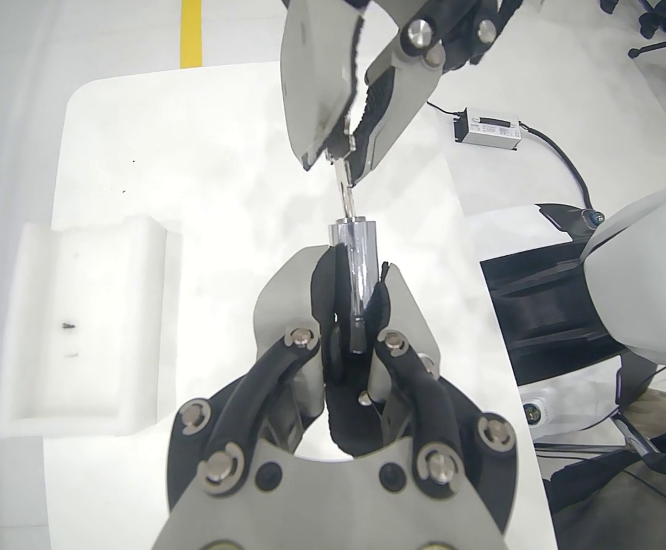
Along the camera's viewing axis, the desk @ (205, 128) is 45 cm out.
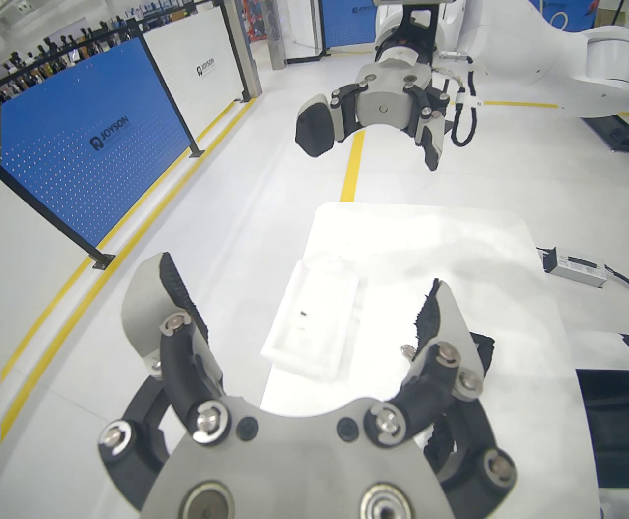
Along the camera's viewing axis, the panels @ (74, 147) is 149 cm out.
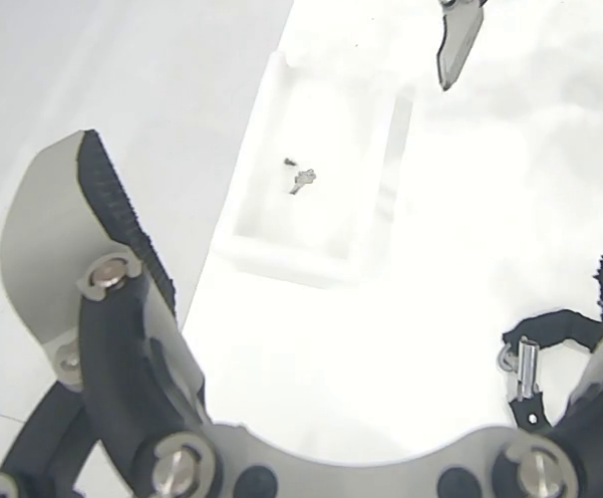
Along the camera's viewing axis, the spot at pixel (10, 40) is 145 cm out.
